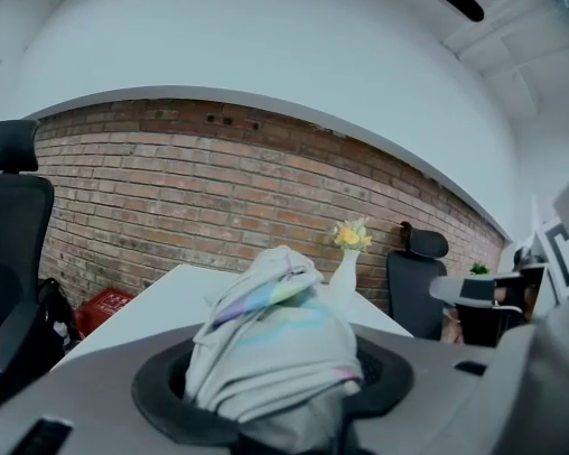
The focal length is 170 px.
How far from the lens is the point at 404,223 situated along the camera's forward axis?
2.455ft

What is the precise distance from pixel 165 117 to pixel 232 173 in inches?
16.53

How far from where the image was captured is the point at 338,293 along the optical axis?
607mm

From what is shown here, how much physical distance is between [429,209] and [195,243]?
129.8 cm

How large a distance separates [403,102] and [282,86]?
23.61 inches

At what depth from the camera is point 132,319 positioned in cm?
25.3

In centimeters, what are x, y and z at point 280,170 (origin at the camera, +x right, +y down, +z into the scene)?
(-1.5, -23.7, 69.1)

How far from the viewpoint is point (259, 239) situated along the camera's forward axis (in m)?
0.694

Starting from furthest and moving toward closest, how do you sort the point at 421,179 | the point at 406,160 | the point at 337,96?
the point at 421,179, the point at 406,160, the point at 337,96

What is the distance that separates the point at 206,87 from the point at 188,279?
0.698 metres

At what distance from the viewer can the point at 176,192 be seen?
617mm

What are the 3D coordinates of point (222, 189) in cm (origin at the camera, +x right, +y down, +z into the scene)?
(-25.0, -15.4, 65.2)

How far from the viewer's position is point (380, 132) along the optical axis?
2.025 ft

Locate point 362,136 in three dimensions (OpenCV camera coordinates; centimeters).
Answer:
(33.9, -39.7, 66.1)

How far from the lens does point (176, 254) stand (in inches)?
24.89

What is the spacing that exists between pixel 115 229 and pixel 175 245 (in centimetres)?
32.2

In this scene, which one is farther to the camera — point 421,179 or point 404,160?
point 421,179

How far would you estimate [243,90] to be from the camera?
0.506 metres

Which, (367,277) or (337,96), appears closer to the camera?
(337,96)

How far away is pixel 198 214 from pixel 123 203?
1.226 ft

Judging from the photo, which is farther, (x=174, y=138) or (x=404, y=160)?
(x=404, y=160)

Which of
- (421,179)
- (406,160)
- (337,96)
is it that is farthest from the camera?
(421,179)

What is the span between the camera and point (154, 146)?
0.582m
